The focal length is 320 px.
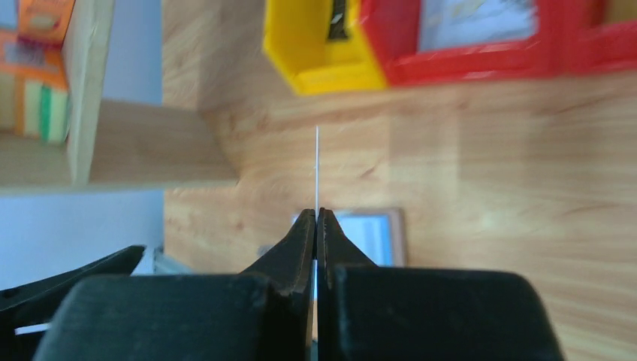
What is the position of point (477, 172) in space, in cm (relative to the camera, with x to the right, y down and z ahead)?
(12.8, -0.5, 25.3)

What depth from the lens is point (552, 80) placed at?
217 millimetres

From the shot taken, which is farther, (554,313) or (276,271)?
(554,313)

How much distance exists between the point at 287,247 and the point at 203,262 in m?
0.569

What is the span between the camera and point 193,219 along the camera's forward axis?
637 mm

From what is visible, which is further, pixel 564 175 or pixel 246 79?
pixel 246 79

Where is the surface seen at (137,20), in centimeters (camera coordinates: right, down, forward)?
(-41.6, -36.8, 74.4)

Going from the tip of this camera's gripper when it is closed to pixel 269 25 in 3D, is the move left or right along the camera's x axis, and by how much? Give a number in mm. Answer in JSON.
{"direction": "left", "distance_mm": 39}

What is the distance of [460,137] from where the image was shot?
10.34 inches

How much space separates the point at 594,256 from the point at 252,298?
0.832 feet

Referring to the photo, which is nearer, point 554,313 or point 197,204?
point 554,313

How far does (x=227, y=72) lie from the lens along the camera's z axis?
0.529 m

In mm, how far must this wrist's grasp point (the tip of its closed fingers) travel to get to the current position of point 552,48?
169

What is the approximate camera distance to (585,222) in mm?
206

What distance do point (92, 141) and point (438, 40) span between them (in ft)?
1.164

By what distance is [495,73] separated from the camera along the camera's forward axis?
0.215 metres

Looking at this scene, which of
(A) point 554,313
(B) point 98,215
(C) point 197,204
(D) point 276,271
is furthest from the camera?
(B) point 98,215

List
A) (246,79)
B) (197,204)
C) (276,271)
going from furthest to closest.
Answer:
(197,204)
(246,79)
(276,271)

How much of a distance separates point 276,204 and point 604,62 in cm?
35.4

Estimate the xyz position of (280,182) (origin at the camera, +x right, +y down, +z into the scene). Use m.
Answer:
(-0.046, 0.005, 0.433)

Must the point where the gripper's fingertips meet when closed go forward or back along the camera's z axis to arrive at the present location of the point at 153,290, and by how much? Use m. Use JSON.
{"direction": "back", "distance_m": 0.116}

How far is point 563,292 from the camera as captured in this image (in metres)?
0.215

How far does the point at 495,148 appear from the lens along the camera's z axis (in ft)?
0.799

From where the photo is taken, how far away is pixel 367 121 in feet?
1.078

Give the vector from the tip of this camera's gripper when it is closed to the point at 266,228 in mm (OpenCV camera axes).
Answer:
(-64, 52, 311)

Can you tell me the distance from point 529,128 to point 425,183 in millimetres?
89

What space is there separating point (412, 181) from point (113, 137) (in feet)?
1.324
